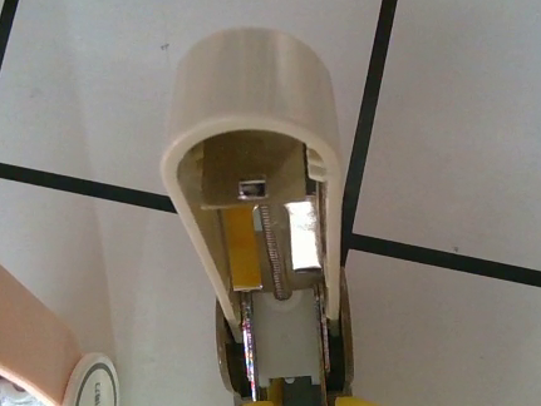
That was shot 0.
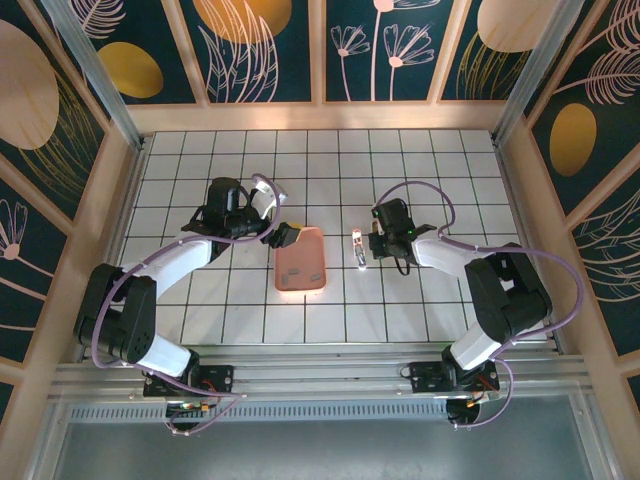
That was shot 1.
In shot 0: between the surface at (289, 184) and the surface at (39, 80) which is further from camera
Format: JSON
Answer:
{"answer": "surface at (39, 80)"}
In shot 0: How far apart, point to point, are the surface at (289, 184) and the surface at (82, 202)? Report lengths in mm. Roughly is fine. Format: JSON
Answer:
{"answer_mm": 82}
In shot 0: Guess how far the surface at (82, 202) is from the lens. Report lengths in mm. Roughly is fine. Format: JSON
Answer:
{"answer_mm": 130}
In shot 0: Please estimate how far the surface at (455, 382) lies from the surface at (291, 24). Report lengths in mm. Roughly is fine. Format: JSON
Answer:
{"answer_mm": 100}
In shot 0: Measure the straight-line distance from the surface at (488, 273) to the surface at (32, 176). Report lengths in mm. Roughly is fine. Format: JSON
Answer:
{"answer_mm": 119}
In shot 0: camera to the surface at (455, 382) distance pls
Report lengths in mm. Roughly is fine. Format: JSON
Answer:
{"answer_mm": 116}
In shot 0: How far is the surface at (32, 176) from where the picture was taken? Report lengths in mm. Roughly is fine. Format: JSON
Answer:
{"answer_mm": 133}
